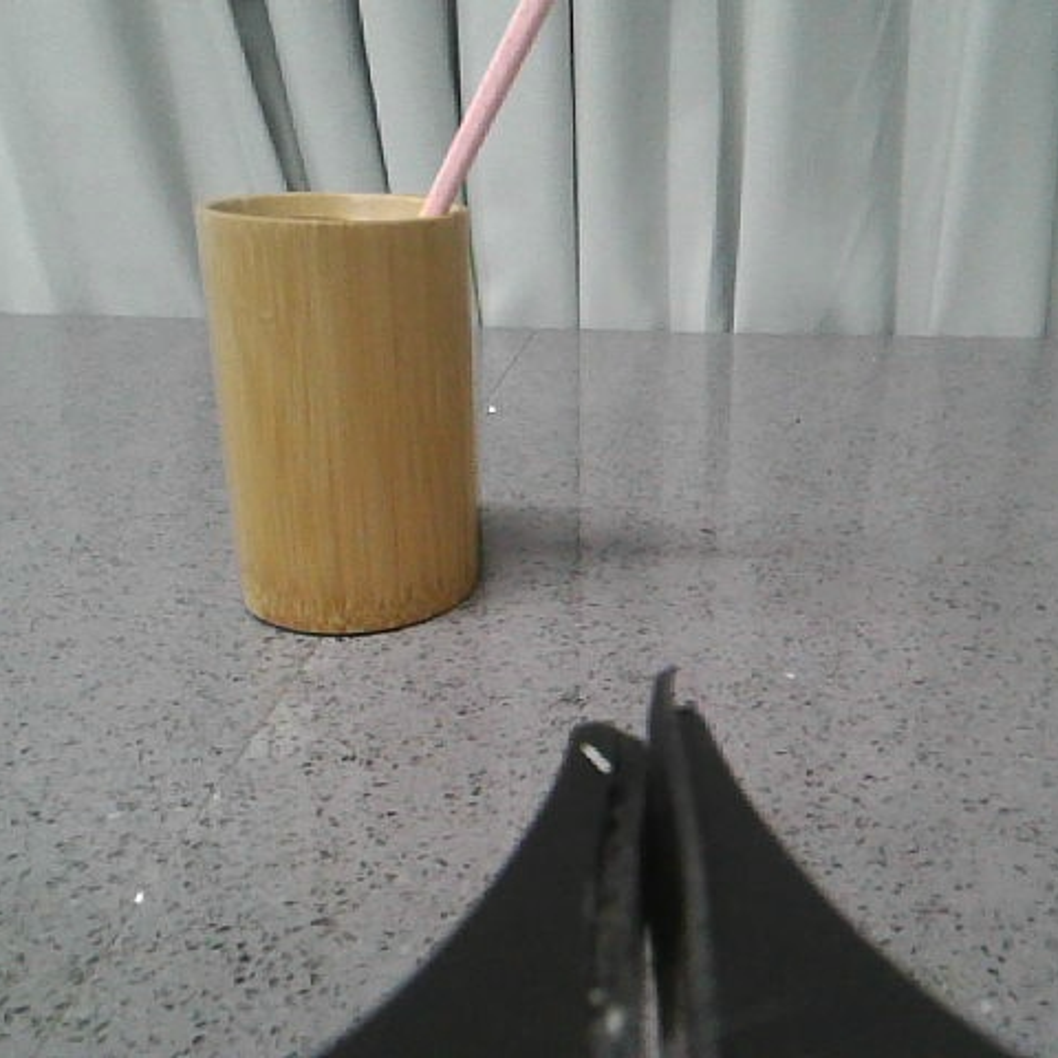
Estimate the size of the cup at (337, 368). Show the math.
Real size: about 15.0 cm
Edges: (332, 195), (346, 631)
Size in pixels = sqrt((346 - 332)^2 + (631 - 195)^2) = 436 px
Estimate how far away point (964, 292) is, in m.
0.741
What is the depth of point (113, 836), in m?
0.260
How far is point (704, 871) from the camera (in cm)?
8.2
